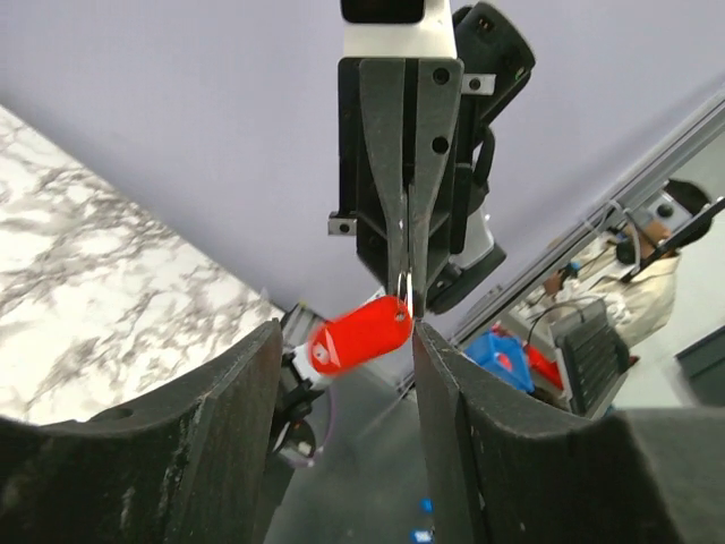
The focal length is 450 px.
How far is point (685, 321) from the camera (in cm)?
257.0
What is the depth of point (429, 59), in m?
0.210
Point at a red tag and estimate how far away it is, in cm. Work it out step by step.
Position in the image: (378, 328)
Edges: (310, 360), (408, 313)
Apparent span = √((408 - 310)² + (360 - 313)²) = 109 px
Real span ≈ 4.6 cm
Distance from the camera = focal length · real span / apparent span = 450 · 4.6 / 109 = 19.0 cm
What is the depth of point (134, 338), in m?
0.675
